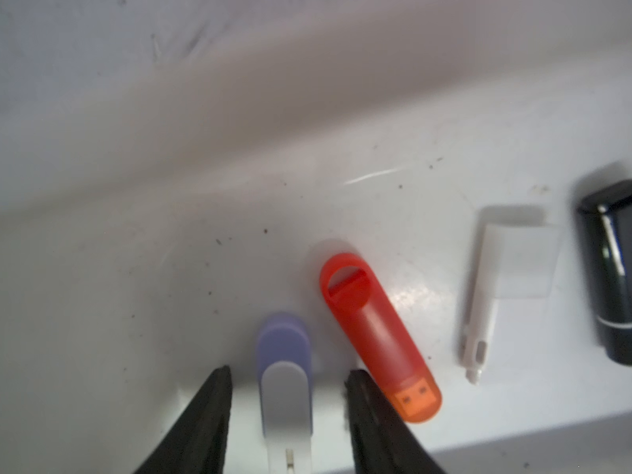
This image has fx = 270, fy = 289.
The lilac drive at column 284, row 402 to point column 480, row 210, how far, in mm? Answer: 82 mm.
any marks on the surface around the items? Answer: Yes, it has small dark specks and a few scuffs scattered across it.
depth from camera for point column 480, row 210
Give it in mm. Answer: 86 mm.
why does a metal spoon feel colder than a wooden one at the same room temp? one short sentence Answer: Metal conducts heat away from your hand faster than wood does.
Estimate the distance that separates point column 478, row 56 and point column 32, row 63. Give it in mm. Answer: 125 mm.
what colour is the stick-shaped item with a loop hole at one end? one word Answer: Red
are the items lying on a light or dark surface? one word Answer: Light
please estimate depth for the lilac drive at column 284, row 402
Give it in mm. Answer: 81 mm.
